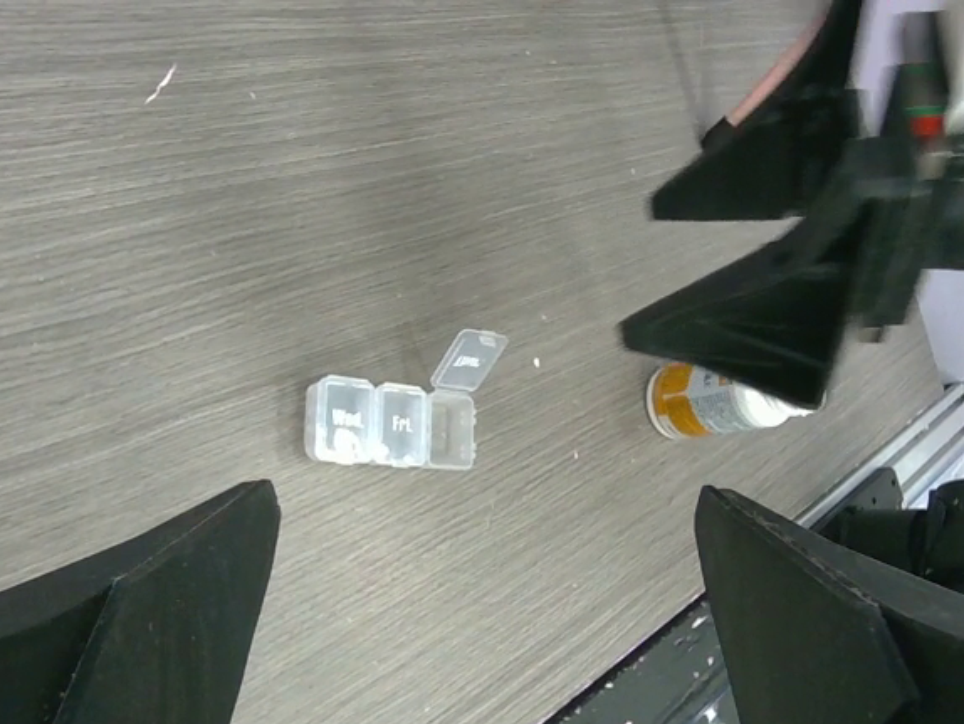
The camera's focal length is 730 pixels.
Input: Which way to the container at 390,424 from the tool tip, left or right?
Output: Looks like left.
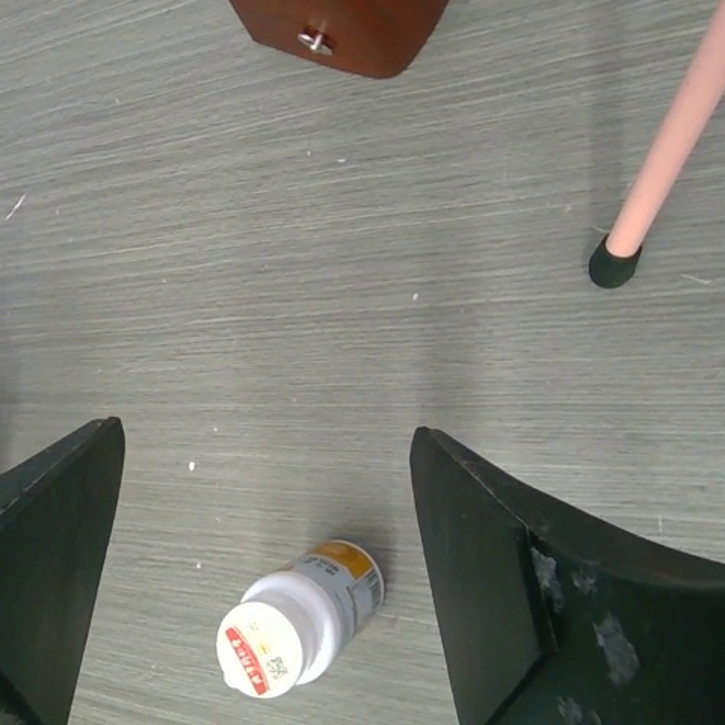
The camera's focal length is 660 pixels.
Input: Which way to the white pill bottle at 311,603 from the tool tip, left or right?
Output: Looks like right.
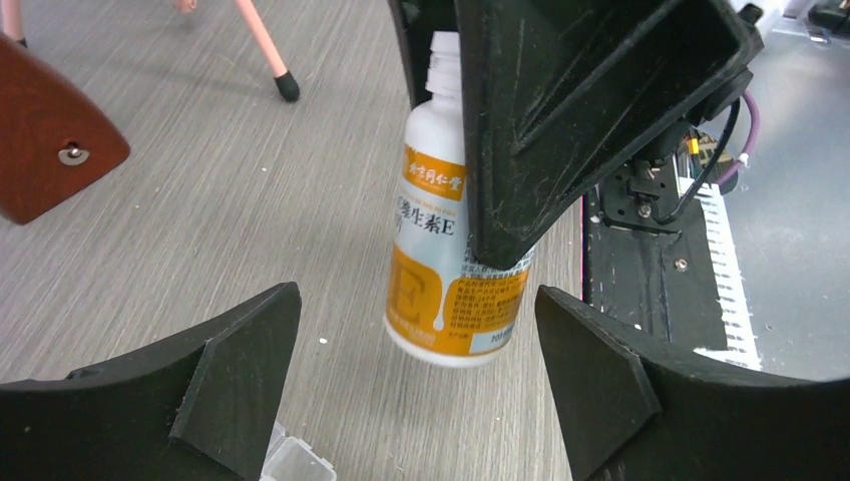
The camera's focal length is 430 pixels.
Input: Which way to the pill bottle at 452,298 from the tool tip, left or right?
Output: Looks like right.
